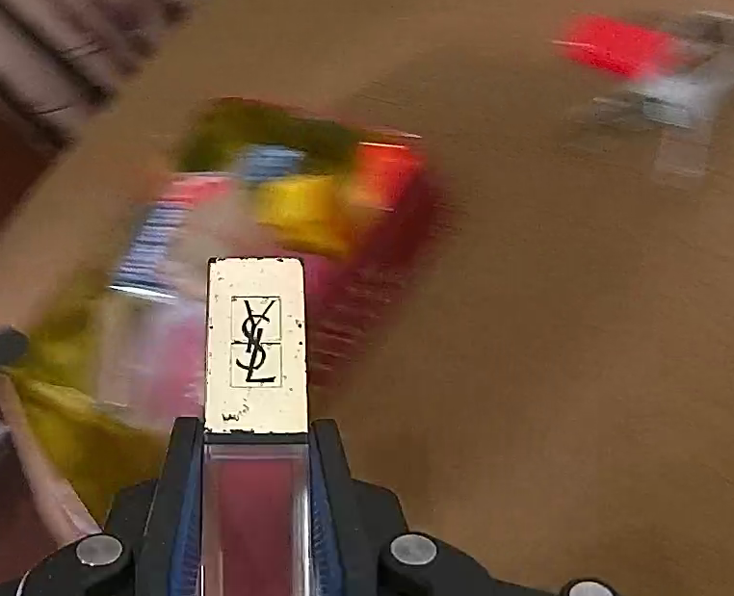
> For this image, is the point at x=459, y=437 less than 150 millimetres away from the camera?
No.
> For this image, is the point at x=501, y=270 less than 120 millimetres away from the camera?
No.
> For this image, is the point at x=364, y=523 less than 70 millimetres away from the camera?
No.
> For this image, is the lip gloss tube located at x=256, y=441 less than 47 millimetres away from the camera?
No.
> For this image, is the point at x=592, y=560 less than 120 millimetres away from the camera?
No.
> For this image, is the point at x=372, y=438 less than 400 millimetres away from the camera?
Yes.
